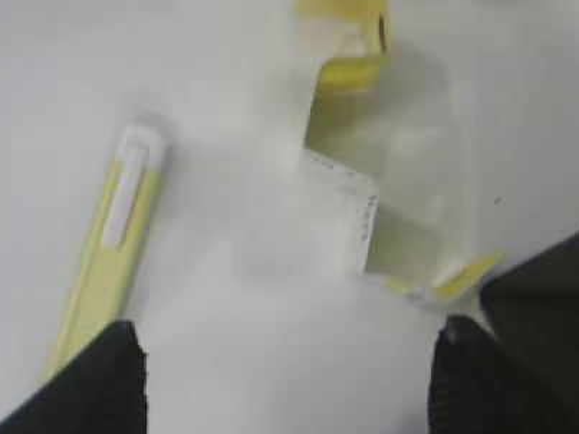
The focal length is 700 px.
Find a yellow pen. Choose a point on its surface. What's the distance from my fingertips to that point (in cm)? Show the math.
Where the fingertips would meet: pixel (283, 339), depth: about 12.1 cm
Yellow pen: pixel (117, 240), depth: about 20.8 cm
Forward = object depth - fingertip depth = 20.8 - 12.1 = 8.7 cm
Right of the fingertips: about -5.0 cm
Down from the fingertips: about -1.1 cm
Distance = sqrt(forward^2 + right^2 + down^2) = sqrt(8.7^2 + (-5.0)^2 + (-1.1)^2) = 10.1 cm
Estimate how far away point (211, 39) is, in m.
0.23
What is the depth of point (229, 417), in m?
0.21
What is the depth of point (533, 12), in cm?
23.5
